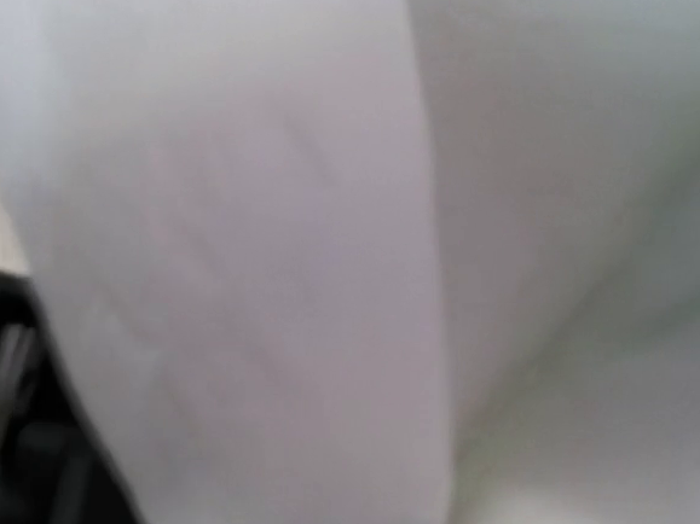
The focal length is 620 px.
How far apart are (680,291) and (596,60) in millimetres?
52

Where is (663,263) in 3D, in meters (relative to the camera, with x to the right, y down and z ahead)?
(0.065, 0.000, 0.121)

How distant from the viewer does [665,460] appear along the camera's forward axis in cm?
11.3

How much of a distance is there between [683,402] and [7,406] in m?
0.131

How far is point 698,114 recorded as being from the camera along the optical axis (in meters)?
0.116

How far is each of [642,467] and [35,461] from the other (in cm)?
11.6

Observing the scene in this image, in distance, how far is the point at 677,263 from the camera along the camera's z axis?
11.9cm

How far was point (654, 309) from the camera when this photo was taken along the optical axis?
0.120 metres

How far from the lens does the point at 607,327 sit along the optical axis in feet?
0.410

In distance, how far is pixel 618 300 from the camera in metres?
0.125

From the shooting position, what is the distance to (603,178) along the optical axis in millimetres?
126

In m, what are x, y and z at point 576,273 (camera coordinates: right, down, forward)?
(0.049, 0.002, 0.130)

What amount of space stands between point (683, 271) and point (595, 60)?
1.90 inches

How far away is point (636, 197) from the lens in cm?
12.3

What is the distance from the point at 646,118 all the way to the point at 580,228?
0.027m

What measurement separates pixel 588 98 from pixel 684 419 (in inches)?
2.75

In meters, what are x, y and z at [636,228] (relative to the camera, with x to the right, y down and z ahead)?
(0.061, -0.007, 0.124)

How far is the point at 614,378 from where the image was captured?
0.122m
